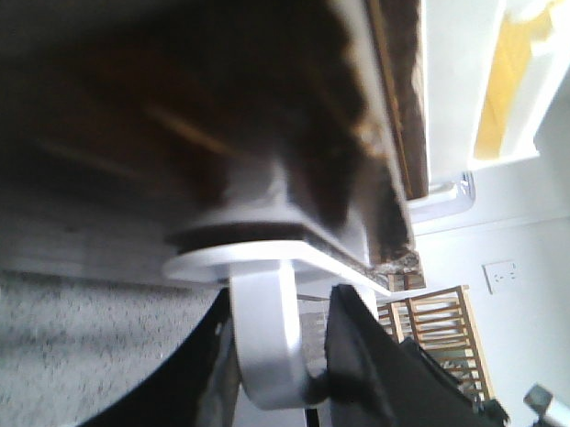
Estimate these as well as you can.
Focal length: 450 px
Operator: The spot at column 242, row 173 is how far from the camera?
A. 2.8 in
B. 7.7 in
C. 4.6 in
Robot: A.
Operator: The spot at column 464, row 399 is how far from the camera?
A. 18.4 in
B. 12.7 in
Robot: A.
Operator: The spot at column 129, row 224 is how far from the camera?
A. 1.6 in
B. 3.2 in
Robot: B.
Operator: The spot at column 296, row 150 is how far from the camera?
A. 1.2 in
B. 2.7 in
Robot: B.
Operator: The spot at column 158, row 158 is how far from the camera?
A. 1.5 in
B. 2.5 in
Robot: B.
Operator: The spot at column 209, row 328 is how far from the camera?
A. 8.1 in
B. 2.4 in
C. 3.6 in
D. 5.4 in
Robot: C.
